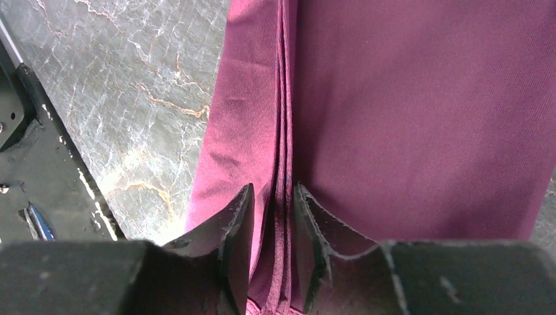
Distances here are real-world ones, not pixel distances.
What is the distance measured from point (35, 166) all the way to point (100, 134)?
78 millimetres

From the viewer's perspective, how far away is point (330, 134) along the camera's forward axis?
15.4 centimetres

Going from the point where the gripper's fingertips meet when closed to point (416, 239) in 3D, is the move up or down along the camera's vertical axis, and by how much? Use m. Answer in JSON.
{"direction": "down", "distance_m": 0.022}

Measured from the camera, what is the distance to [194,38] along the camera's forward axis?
0.188 m

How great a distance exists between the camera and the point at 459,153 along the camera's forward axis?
0.130m

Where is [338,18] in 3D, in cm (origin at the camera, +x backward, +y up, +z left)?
(-15.3, 7.6, -3.4)

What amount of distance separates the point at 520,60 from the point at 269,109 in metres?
0.118

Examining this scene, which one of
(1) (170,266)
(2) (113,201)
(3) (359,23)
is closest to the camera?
(1) (170,266)

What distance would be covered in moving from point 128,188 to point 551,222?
9.62 inches

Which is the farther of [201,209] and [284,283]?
[201,209]

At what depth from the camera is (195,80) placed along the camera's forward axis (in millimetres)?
188

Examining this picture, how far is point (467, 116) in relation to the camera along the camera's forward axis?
0.130m

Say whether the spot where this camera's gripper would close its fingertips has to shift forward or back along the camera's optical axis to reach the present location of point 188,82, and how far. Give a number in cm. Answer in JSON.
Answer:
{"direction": "forward", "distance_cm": 4.0}

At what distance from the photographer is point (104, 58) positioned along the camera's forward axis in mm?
217

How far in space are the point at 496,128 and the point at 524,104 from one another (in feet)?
0.048

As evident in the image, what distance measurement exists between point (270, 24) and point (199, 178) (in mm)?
103

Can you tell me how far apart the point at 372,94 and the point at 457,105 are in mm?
39

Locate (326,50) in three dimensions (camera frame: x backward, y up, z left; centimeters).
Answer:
(-15.5, 5.9, -2.7)

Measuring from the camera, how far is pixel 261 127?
0.161m

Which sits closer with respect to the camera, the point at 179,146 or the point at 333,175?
the point at 333,175

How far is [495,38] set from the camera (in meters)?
0.128

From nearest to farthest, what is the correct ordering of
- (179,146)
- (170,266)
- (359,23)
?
(170,266) < (359,23) < (179,146)

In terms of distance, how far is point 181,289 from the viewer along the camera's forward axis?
4.5 cm

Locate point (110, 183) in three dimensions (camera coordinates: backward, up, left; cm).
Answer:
(-21.4, -1.9, 12.6)

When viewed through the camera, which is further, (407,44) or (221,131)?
(221,131)

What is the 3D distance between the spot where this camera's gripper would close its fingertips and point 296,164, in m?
0.021

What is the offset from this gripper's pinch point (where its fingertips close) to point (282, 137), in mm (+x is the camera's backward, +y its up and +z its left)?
(-5, 28, -5)
